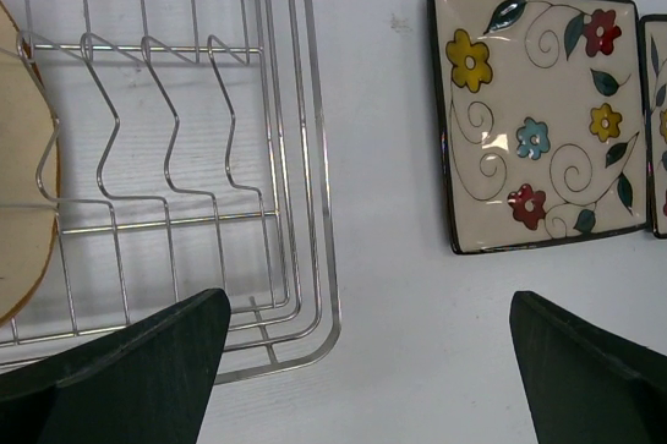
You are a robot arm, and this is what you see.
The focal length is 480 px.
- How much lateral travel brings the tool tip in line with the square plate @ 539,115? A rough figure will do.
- 0.13 m to the right
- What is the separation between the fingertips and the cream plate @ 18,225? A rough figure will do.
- 0.25 m
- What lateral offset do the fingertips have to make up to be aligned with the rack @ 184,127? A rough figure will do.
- 0.13 m to the left
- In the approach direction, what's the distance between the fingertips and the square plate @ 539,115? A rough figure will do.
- 0.26 m
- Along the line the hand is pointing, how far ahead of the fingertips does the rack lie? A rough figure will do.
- 0.18 m
